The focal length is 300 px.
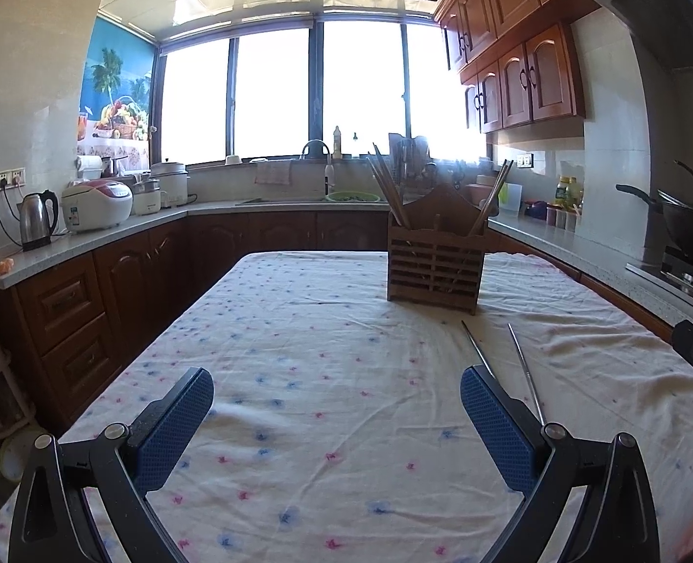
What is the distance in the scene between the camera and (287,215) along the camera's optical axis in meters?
1.44

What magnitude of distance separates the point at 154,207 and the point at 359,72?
167.0 cm

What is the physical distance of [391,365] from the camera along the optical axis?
302 millimetres

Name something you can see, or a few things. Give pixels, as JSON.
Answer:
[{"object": "sink", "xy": [300, 198]}, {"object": "kettle", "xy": [38, 220]}]

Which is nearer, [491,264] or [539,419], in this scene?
[539,419]

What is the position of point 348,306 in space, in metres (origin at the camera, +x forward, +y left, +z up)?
(0.439, -0.002, -0.037)

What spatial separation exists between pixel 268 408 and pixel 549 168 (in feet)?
5.71

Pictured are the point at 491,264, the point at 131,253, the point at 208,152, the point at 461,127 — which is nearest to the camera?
the point at 491,264

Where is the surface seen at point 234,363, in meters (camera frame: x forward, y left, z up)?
(0.295, 0.118, -0.086)

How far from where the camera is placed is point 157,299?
1193 millimetres

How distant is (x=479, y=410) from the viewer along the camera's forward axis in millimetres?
91

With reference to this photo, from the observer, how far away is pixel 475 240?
0.39m

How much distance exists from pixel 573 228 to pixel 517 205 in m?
0.38

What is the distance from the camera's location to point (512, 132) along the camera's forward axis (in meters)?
1.37

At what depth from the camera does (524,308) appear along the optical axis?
1.405ft

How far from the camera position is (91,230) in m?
0.92

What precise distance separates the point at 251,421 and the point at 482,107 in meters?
1.95

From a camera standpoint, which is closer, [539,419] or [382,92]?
[539,419]
